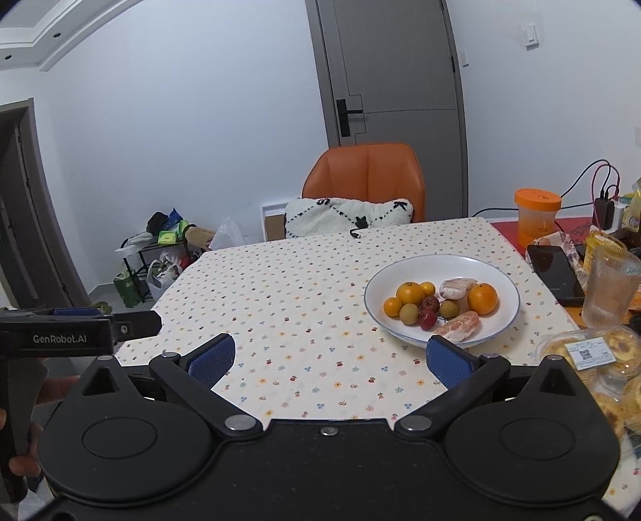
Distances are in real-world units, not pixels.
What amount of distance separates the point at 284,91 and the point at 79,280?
2.433 meters

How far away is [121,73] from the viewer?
145.8cm

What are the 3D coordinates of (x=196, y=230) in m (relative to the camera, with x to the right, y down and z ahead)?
(-0.879, -0.230, 1.832)

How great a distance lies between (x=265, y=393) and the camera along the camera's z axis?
0.309 metres

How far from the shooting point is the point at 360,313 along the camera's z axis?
1.381 feet

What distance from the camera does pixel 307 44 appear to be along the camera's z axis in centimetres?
145.4

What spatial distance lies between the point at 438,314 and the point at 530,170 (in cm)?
110.5

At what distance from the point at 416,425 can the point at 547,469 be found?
0.100ft

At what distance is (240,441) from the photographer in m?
0.051

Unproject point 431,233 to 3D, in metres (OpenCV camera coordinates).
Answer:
(0.223, -0.069, 0.627)

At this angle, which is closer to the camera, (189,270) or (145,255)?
(189,270)

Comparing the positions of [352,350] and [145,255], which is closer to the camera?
[352,350]

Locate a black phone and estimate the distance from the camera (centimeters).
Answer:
(555, 273), 38.6 centimeters

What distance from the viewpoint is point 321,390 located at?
30.5 cm

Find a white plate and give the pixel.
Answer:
(493, 272)

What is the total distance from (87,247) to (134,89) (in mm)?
1499

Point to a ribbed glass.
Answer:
(609, 287)

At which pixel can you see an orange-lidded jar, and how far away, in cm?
[537,219], 46.3 cm

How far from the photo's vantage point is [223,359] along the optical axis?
0.387ft

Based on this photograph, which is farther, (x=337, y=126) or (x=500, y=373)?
(x=337, y=126)

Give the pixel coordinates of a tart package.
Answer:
[601, 357]

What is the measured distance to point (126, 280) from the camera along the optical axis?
6.433ft
